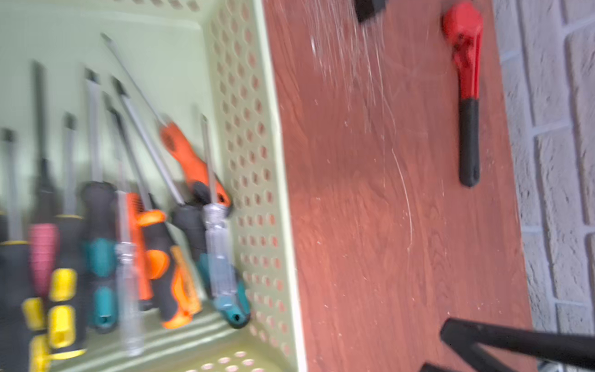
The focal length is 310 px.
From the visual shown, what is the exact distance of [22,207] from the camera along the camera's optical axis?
0.18m

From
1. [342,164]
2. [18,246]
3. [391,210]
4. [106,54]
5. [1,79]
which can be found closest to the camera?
[18,246]

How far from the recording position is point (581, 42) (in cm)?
55.3

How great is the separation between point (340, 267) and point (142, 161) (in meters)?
0.22

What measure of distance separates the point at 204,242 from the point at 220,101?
0.376 feet

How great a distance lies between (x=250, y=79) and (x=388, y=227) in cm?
24.0

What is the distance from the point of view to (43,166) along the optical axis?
18.8 centimetres

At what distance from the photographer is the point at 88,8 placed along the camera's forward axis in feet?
0.73

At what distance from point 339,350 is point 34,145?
329 mm

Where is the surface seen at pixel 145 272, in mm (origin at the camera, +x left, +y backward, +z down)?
(110, -202, 58)

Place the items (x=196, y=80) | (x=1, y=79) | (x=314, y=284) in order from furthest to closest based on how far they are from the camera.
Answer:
(x=314, y=284), (x=196, y=80), (x=1, y=79)

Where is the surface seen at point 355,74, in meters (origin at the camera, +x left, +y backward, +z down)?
(-0.059, -0.375, -0.113)

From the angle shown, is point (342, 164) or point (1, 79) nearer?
point (1, 79)

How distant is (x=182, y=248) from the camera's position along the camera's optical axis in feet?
0.80

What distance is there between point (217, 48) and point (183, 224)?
13.8 centimetres

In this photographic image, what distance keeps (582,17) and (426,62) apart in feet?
0.89

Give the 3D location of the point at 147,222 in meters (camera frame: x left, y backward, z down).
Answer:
(0.109, -0.206, 0.024)

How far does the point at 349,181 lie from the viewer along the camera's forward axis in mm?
355

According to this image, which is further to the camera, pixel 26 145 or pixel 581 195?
pixel 581 195

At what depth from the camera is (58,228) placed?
17.3 centimetres

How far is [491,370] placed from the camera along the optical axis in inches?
6.05

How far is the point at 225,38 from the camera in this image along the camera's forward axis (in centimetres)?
24.6
